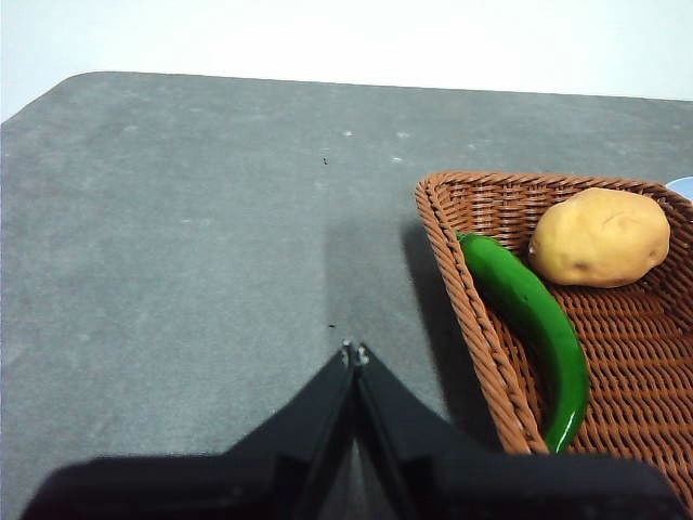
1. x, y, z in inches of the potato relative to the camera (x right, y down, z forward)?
5.8, -0.5, 11.7
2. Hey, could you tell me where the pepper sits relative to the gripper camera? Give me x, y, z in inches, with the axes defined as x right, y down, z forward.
3.9, 1.3, 10.8
